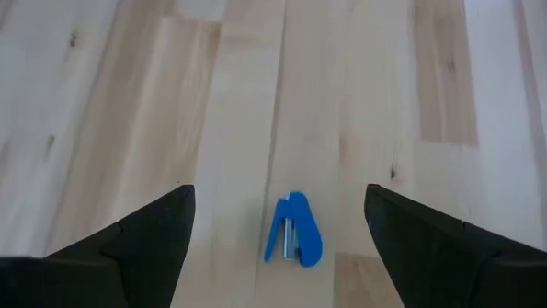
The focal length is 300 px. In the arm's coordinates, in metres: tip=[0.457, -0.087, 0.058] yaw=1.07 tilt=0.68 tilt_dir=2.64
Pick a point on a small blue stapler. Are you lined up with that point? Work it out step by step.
Small blue stapler: at (294, 242)
Going straight down, the gripper lands at: (274, 214)
Error right in the image ~ 0.010 m
Error up in the image ~ -0.014 m
Image right, in the arm's axes = (cos(yaw), sin(yaw)) = (cos(1.07), sin(1.07)) = (0.480, 0.877)
Image up, in the arm's axes = (-sin(yaw), cos(yaw)) = (-0.877, 0.480)
Move = error right * image right + error up * image up = 0.010 * (0.480, 0.877) + (-0.014) * (-0.877, 0.480) = (0.017, 0.002) m
New position = tip + move = (0.457, -0.087) + (0.017, 0.002) = (0.474, -0.085) m
Length of the move = sqrt(0.017**2 + 0.002**2) = 0.017 m
Lined up (within 0.02 m)? 0.017 < 0.02, so yes
